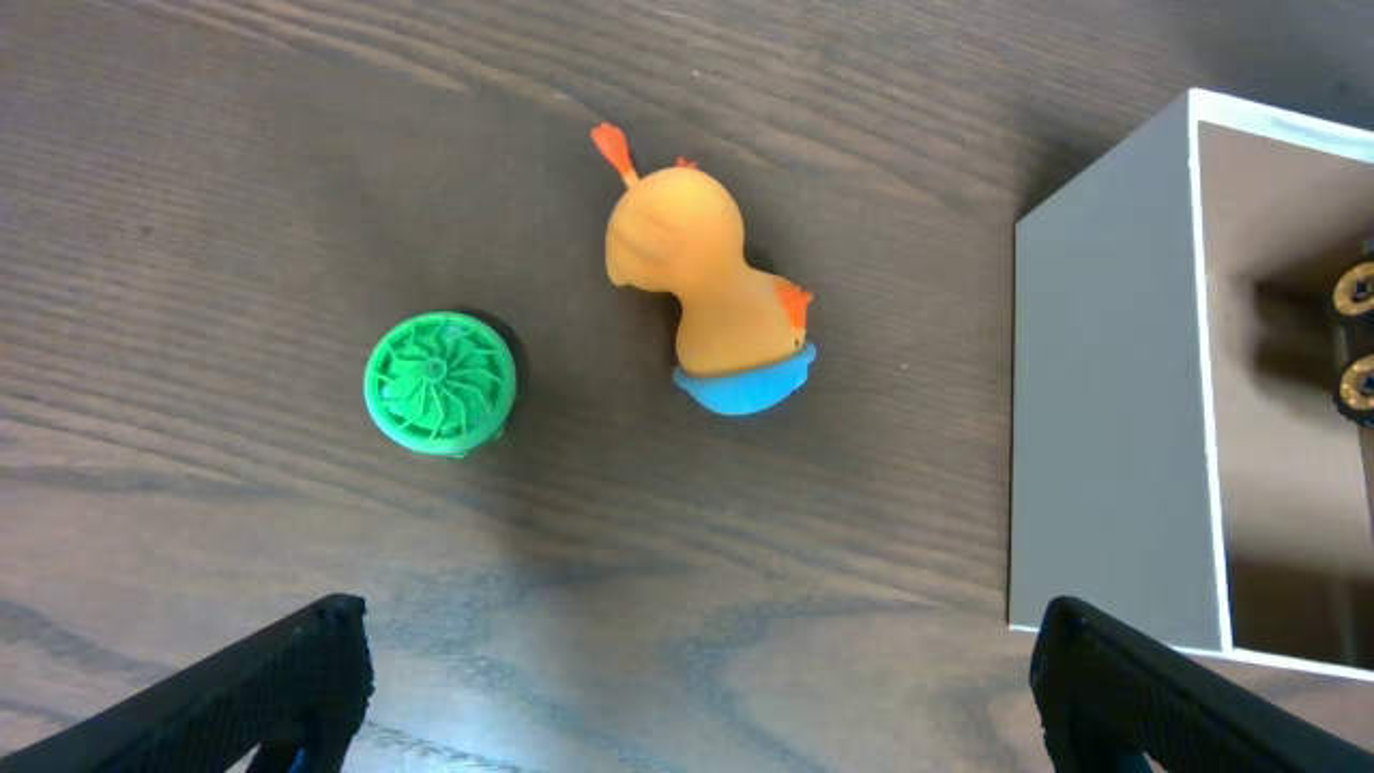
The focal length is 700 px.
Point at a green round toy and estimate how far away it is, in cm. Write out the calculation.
Location: (441, 363)
Opposite edges: (363, 384), (516, 384)
Apparent size = 516 − 363 = 153 px
Actual size ≈ 5.2 cm
Distance = focal length × actual size ÷ apparent size = 700 × 5.2 ÷ 153 = 23.8 cm
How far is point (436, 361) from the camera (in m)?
0.244
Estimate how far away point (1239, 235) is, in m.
0.300
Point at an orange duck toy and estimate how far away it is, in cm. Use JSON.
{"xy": [675, 232], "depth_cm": 25.1}
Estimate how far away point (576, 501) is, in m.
0.268
